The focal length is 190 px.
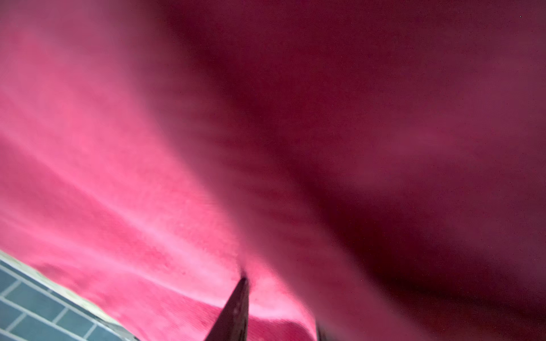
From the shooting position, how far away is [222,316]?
2.73 inches

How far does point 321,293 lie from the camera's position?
0.255ft

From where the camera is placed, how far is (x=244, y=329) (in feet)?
0.265

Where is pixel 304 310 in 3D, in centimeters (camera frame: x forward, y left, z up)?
(9.1, -1.5, -6.0)

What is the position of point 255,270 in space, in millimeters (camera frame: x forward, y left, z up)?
(91, 9, -43)

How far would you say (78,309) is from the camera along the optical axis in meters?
0.534

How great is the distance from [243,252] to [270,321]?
5.0 centimetres

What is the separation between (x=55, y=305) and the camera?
504 mm

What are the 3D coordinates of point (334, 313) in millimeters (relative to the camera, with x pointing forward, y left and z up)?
(74, -24, -50)

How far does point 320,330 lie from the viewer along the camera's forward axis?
0.076m

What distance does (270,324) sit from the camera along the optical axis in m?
0.110

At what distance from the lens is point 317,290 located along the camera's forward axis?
78mm

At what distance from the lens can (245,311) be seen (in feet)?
0.267
